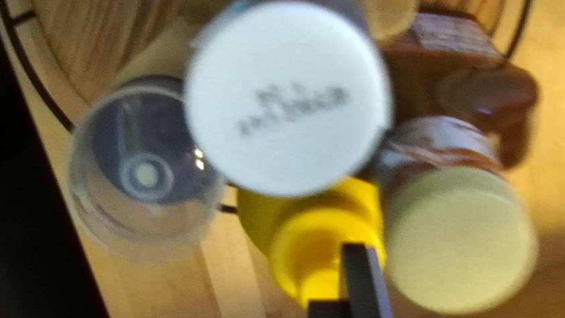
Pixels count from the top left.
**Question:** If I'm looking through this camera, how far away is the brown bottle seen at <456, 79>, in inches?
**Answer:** Somewhere near 8.9 in.

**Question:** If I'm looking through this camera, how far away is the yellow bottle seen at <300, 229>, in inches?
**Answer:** Somewhere near 8.9 in.

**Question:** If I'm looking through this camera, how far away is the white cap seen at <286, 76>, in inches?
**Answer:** Somewhere near 5.5 in.

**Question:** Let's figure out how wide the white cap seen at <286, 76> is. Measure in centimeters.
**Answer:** About 4.1 cm across.

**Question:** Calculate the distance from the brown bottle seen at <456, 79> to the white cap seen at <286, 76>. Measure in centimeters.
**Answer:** About 10.4 cm.

